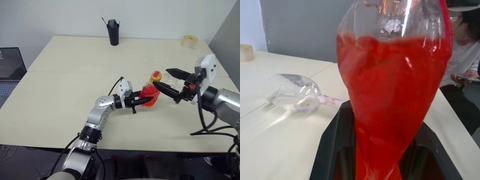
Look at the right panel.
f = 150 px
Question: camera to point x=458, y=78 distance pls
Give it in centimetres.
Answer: It's roughly 94.6 cm from the lens.

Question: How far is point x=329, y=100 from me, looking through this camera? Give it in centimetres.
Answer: About 25.2 cm from the camera.

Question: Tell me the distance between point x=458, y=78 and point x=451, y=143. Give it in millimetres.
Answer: Somewhere around 881 mm.

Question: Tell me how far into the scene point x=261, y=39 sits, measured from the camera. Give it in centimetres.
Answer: Around 71.7 cm.

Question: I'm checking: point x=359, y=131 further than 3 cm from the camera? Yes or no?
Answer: yes

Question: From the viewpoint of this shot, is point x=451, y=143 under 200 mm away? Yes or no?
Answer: no

